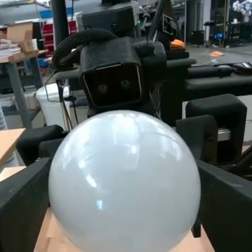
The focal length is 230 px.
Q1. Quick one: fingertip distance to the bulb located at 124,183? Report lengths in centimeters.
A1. 3.6

